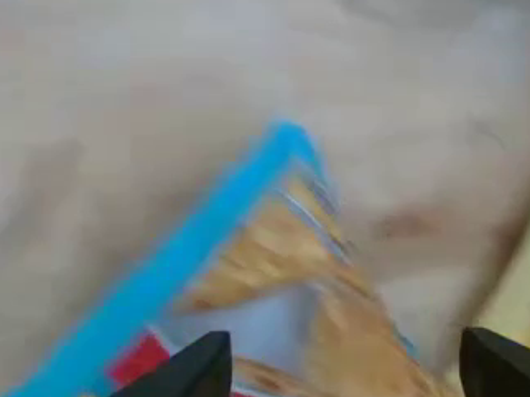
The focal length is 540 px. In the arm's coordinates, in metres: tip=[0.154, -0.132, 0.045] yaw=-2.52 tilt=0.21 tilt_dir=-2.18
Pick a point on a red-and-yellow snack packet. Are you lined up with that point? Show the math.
Red-and-yellow snack packet: at (305, 381)
Going straight down, the gripper lands at: (319, 311)
Offset right in the picture ≈ -0.004 m
Offset up in the picture ≈ -0.016 m
Picture right, in the arm's axes = (cos(yaw), sin(yaw)) = (cos(-2.52), sin(-2.52)) = (-0.813, -0.582)
Picture up, in the arm's axes = (-sin(yaw), cos(yaw)) = (0.582, -0.813)
Move = offset right × picture right + offset up × picture up = -0.004 × (-0.813, -0.582) + (-0.016) × (0.582, -0.813) = (-0.006, 0.015) m
New position = tip + move = (0.154, -0.132) + (-0.006, 0.015) = (0.148, -0.117) m
Length of the move = √((-0.006)² + 0.015²) = 0.016 m
Lined up (within 0.02 m)? 0.016 < 0.02, so yes
